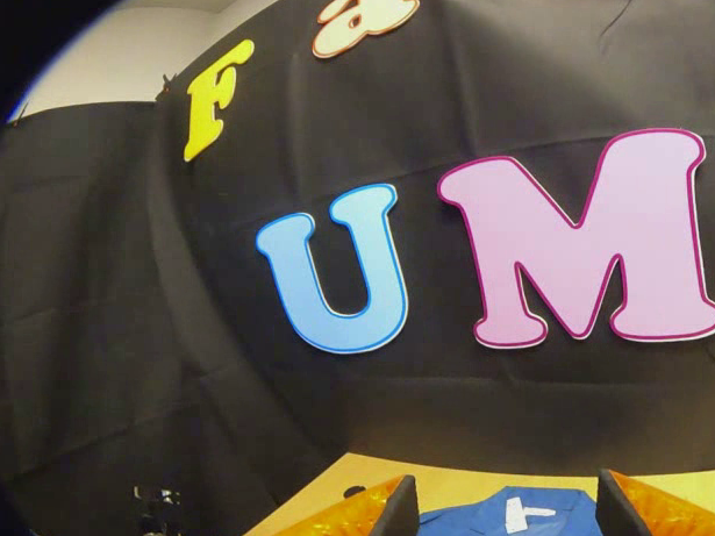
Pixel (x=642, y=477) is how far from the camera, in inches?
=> approx. 15.6 inches
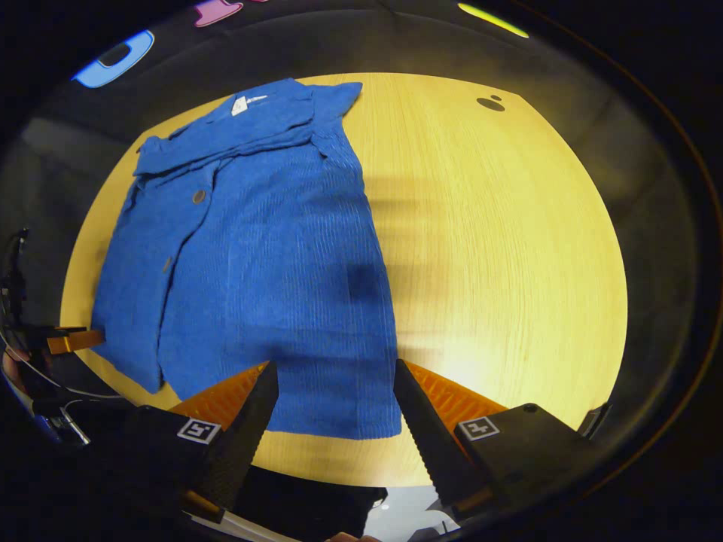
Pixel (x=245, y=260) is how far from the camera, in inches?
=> approx. 8.6 inches
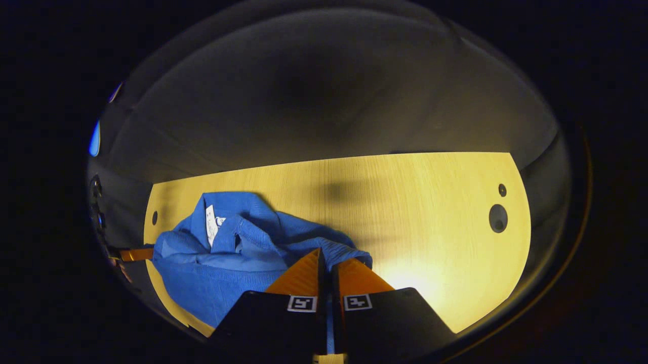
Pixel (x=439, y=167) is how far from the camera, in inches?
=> approx. 8.7 inches
